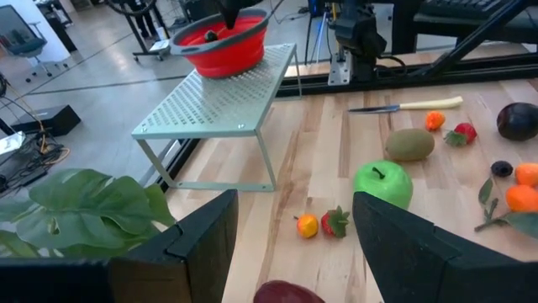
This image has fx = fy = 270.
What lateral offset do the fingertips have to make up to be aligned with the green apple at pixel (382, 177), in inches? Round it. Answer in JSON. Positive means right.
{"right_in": 5}
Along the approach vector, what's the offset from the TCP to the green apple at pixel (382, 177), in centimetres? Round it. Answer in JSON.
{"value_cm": 22}
